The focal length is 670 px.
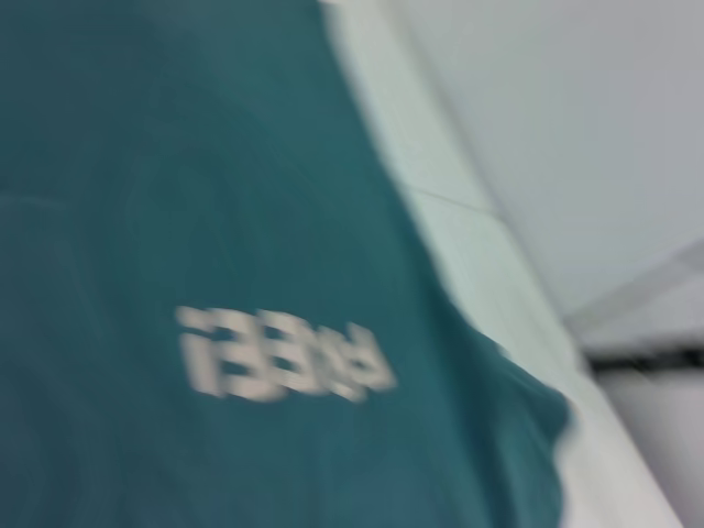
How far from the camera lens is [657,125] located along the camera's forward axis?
2.615ft

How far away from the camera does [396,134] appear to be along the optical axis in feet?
2.44

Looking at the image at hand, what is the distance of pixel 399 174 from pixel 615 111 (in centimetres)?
31.9

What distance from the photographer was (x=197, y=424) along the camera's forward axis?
30.9cm

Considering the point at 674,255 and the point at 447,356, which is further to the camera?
the point at 674,255

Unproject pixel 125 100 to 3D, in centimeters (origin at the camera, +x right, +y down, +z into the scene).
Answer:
(-12.9, -9.9, 39.7)

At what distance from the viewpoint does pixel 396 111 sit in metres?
0.79

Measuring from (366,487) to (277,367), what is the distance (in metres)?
0.08

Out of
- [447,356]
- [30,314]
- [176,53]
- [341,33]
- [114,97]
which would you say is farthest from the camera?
[341,33]

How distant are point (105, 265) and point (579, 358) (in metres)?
0.65

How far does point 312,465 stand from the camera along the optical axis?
1.160ft

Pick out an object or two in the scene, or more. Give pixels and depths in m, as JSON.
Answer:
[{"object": "shirt", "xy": [166, 164], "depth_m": 0.395}]

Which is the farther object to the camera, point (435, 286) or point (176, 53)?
point (435, 286)

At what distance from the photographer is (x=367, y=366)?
447 mm

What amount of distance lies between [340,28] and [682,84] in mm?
400

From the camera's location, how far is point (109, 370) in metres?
0.29

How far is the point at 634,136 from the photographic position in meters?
0.81

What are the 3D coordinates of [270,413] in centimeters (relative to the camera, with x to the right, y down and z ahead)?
(-3.9, 7.6, 35.2)
